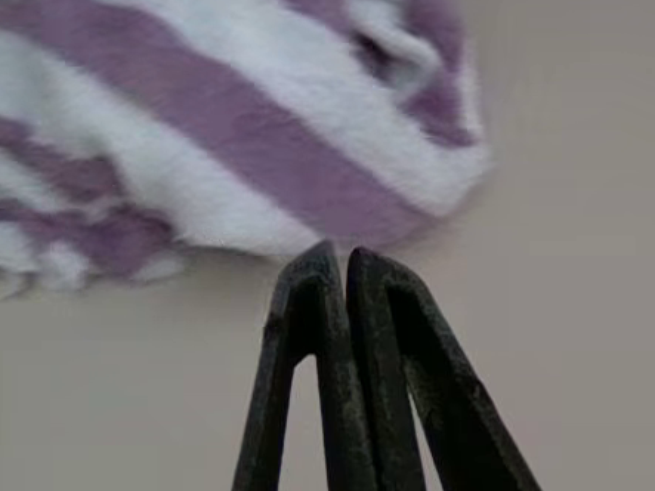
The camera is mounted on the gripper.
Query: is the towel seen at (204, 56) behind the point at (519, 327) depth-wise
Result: no
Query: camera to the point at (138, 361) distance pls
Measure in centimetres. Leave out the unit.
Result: 28.2
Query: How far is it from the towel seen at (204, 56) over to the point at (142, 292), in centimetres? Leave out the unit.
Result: 7.9
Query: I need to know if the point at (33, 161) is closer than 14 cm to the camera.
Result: no
